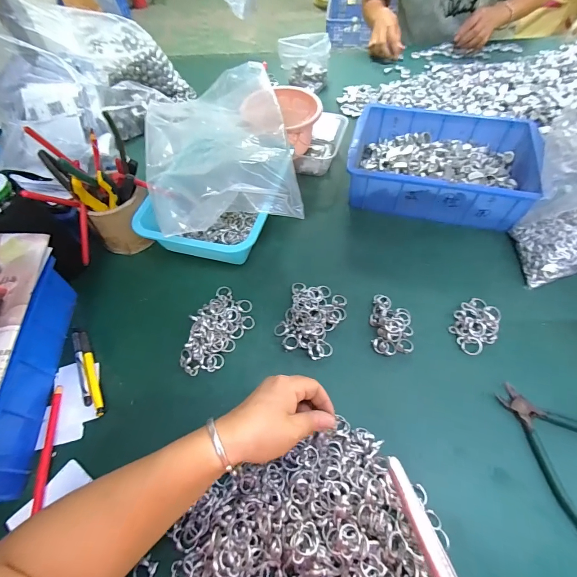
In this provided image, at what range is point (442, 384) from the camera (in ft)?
1.310

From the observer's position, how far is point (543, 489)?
1.085 feet

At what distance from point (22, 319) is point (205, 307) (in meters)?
0.203

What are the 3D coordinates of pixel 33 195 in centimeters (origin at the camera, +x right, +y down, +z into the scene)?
(-31.3, -11.5, 39.7)

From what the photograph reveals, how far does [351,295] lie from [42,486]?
0.437m

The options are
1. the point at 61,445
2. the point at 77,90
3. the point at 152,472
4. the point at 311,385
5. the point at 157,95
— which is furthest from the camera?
the point at 157,95

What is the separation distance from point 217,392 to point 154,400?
7.9 cm

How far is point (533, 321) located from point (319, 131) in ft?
1.770

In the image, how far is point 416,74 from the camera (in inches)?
31.24

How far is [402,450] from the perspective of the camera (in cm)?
36.9

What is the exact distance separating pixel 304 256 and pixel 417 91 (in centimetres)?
52.8

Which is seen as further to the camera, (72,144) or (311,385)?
(72,144)

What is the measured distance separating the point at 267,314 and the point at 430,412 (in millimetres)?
241

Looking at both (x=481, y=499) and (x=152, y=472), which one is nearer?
(x=152, y=472)

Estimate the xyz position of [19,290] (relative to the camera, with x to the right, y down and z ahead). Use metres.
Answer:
(-0.310, 0.003, 0.372)

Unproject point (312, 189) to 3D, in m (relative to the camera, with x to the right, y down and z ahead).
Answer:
(0.045, -0.186, 0.608)

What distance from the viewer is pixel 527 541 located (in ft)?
1.015

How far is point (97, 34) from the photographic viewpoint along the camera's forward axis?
0.696m

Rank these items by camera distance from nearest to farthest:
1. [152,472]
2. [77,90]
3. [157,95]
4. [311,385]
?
[152,472] → [311,385] → [77,90] → [157,95]

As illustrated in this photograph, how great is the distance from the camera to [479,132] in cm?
59.0

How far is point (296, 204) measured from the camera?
457 mm

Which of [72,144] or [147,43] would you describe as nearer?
[72,144]

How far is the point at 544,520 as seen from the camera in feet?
1.041
